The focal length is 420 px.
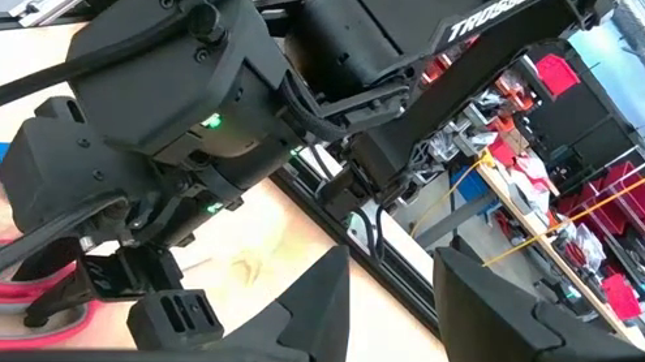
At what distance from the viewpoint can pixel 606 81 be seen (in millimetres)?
4177

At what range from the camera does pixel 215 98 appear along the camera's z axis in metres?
0.163

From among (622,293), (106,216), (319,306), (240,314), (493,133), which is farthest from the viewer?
(622,293)

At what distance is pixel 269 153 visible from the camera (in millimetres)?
227

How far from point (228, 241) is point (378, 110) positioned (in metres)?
0.261

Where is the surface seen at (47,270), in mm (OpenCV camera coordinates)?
(-180, 59, 283)

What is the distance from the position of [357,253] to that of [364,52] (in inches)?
15.29

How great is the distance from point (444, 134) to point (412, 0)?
74.18 inches

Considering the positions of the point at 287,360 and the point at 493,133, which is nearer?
the point at 287,360

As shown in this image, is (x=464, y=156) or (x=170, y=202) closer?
(x=170, y=202)

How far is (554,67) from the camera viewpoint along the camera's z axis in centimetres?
189.0

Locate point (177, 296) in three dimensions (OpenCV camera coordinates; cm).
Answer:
(-8.5, 6.8, 25.1)

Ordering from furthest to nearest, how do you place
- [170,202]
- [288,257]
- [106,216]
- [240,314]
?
[288,257], [240,314], [170,202], [106,216]

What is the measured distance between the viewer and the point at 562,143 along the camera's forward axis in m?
4.242

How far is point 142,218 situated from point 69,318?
0.359ft

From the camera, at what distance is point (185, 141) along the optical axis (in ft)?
0.573

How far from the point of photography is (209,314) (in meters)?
0.261

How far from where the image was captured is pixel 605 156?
162.97 inches

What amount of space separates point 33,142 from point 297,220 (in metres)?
0.351

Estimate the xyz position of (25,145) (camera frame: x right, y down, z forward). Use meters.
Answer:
(-0.140, -0.017, 0.205)

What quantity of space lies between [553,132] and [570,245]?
2410mm

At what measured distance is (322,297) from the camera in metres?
0.074

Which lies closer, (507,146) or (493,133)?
(493,133)
